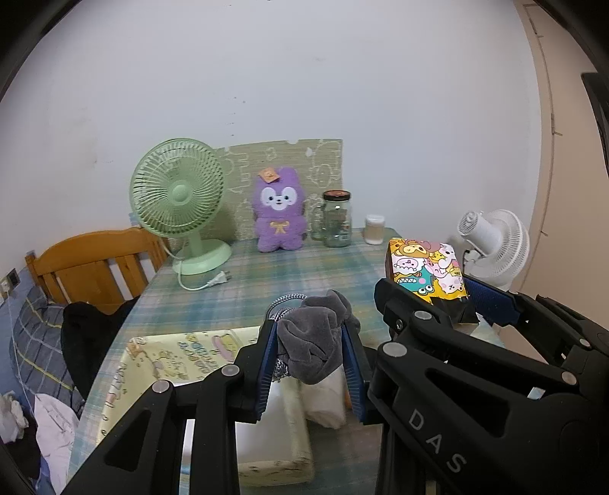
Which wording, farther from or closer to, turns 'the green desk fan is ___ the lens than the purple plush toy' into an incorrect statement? Farther from.
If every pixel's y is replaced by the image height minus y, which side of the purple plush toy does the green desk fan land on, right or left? Left.
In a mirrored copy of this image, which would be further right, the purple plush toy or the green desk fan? The green desk fan.
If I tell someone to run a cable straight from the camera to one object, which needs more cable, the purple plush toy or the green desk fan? The purple plush toy.
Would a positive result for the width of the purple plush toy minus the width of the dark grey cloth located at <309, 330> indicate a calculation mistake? No.
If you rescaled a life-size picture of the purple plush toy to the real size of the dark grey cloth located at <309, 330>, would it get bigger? No.
